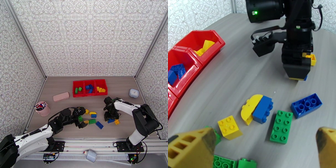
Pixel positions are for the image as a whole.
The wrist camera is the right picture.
The loose legos at pixel x=281, y=126 lies to the gripper's right.
For the fingertips to be even with the loose legos at pixel x=281, y=126, the arm must advance 0.082 meters.
